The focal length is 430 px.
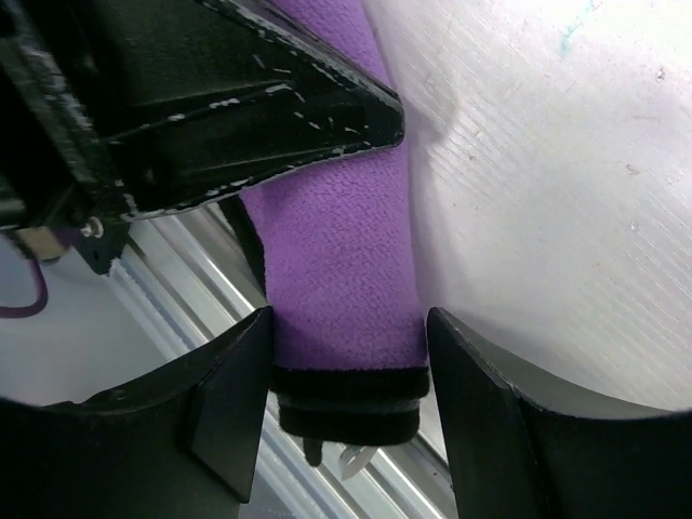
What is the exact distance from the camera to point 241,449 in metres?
0.104

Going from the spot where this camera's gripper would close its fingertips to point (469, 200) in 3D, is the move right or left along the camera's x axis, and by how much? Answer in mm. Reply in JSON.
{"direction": "right", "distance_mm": 39}

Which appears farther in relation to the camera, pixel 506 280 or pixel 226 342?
pixel 506 280

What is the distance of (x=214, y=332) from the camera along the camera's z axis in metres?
0.237

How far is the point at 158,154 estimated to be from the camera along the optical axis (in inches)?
4.50

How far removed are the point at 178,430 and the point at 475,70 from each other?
0.123 metres

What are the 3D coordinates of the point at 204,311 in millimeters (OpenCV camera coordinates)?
(-83, 25, 236)

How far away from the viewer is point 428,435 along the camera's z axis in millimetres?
179

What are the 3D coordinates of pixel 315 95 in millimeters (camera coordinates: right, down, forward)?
(-10, -45, 113)

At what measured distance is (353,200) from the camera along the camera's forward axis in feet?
0.441

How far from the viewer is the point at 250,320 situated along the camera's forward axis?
12.6 cm

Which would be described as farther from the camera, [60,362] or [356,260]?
[60,362]

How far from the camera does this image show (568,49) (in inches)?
4.48

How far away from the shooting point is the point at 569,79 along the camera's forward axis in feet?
0.379

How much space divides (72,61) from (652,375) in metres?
0.173

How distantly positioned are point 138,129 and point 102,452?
0.272 feet

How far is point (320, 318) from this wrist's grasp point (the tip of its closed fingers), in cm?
1.6

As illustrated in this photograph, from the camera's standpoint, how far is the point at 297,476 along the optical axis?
23.1cm

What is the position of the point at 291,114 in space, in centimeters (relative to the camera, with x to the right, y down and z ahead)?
(-1.7, -4.1, 11.4)

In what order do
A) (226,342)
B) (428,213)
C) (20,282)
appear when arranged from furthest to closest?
(20,282)
(428,213)
(226,342)

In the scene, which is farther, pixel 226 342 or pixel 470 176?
pixel 470 176

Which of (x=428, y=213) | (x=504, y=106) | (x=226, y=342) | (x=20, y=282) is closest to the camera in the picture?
(x=226, y=342)

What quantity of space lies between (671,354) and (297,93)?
5.06 inches

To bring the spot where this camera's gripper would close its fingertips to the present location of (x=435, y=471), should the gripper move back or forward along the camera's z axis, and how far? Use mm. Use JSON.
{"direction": "forward", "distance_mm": 32}

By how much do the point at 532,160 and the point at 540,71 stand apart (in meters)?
0.024

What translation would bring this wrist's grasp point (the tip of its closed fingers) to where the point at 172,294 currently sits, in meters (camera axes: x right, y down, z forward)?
(-0.105, -0.001, 0.099)

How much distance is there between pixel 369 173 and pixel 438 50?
0.044m
